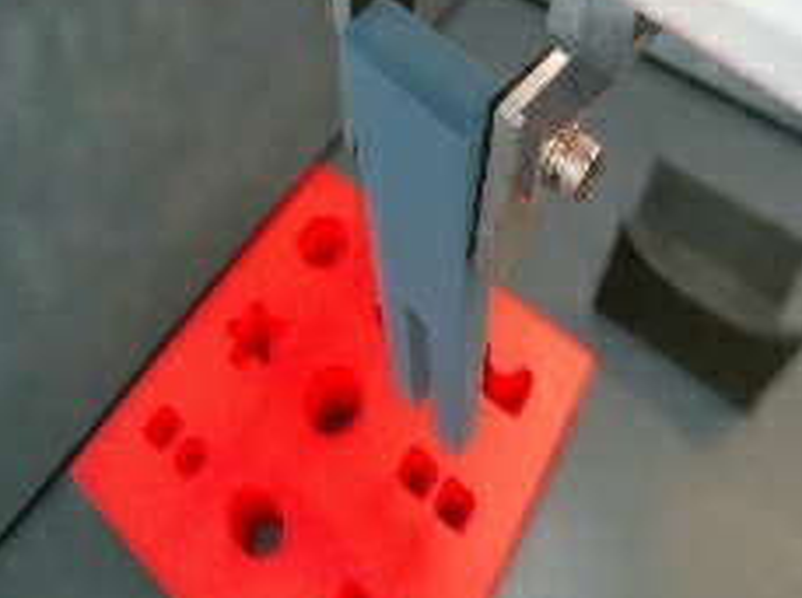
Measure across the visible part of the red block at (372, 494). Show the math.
Real size ≈ 22.9 cm
Endpoints: (169, 347), (495, 583)
Size in the image = √((495 - 169)² + (583 - 347)²) = 402 px
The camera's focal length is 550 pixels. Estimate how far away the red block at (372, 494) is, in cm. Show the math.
Depth = focal length · real size / size in the image = 550 · 22.9 / 402 = 31.3 cm
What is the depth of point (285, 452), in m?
0.32
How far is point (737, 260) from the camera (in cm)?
41.8
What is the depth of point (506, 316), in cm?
35.7
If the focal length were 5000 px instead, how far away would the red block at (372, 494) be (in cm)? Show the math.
Depth = focal length · real size / size in the image = 5000 · 22.9 / 402 = 284.8 cm
